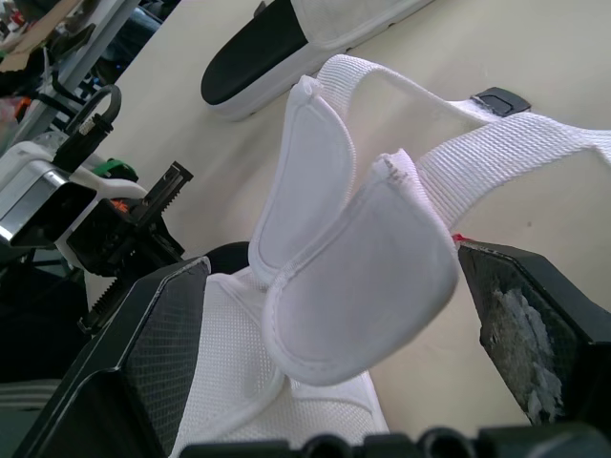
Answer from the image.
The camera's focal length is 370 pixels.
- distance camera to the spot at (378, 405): 15.6 centimeters
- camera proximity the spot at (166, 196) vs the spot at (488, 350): the spot at (488, 350)
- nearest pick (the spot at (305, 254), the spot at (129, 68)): the spot at (305, 254)
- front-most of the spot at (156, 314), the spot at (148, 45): the spot at (156, 314)
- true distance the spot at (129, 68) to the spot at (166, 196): 52.5 centimeters
